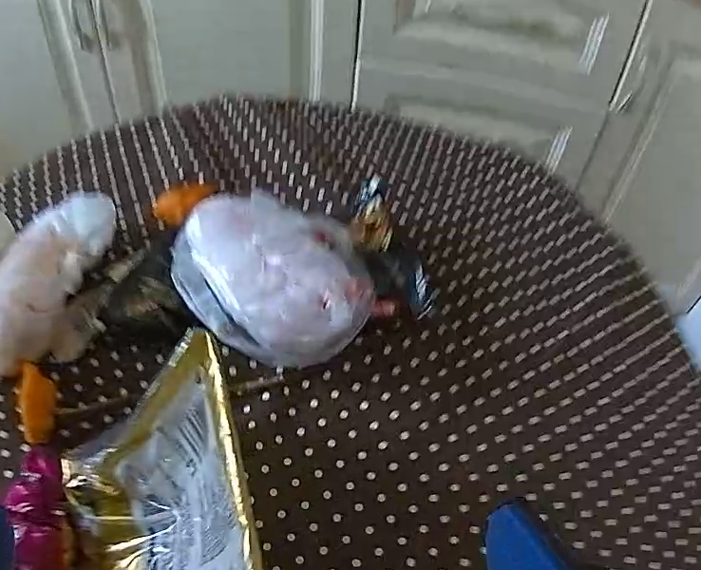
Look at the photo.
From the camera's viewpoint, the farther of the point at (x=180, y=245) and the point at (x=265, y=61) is the point at (x=265, y=61).
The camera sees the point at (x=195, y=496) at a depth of 0.20 meters.
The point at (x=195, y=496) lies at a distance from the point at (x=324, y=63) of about 0.78 meters.
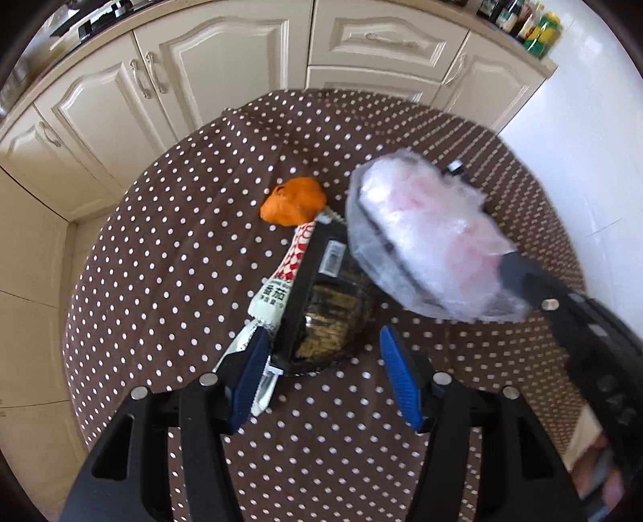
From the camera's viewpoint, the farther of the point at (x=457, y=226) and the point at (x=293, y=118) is the point at (x=293, y=118).
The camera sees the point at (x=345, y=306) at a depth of 0.12 meters.
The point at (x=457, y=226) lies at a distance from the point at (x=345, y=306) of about 0.07 meters.
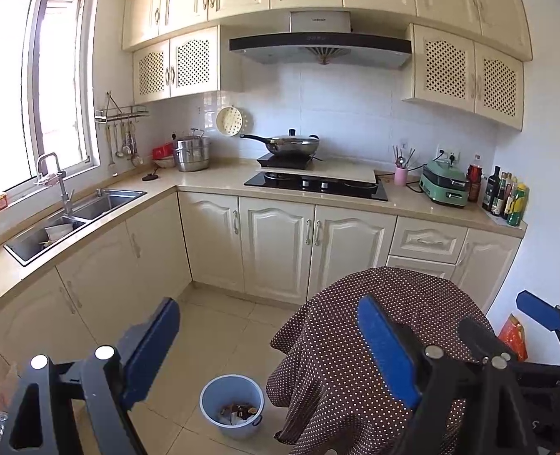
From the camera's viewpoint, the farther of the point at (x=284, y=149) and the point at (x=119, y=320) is the point at (x=284, y=149).
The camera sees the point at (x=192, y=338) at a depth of 1.36 meters.
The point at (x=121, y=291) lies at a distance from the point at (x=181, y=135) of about 1.35 meters.
